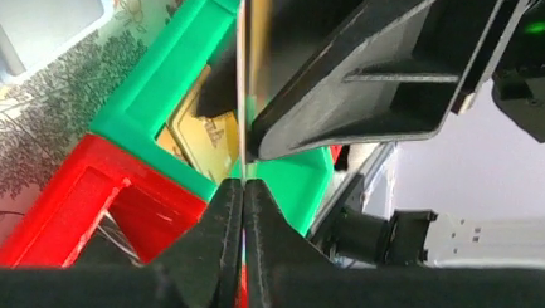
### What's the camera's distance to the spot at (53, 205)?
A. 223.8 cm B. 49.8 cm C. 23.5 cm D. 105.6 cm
C. 23.5 cm

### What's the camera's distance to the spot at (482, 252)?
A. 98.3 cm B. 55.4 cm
B. 55.4 cm

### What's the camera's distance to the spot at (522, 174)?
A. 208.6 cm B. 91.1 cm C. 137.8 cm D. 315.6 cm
B. 91.1 cm

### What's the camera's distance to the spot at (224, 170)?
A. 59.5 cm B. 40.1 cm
B. 40.1 cm

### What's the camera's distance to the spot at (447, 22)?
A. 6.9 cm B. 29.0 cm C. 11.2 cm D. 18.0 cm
D. 18.0 cm

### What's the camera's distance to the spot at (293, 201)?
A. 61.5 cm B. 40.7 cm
B. 40.7 cm

